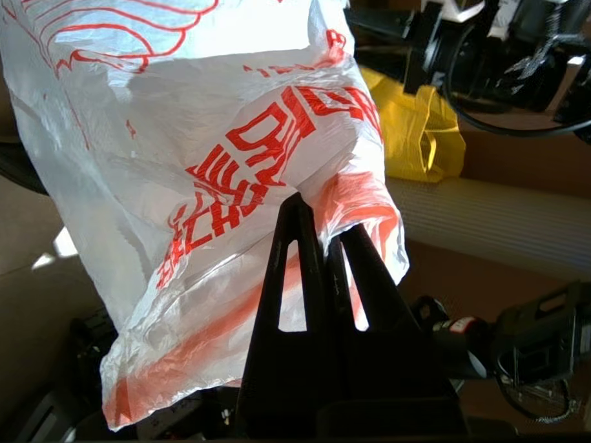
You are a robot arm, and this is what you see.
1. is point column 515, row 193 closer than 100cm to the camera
yes
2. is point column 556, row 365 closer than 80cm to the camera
yes
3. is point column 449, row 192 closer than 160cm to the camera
yes
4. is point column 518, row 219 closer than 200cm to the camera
yes
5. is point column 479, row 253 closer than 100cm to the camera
yes
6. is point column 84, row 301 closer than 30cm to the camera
no
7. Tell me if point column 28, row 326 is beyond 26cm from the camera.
yes
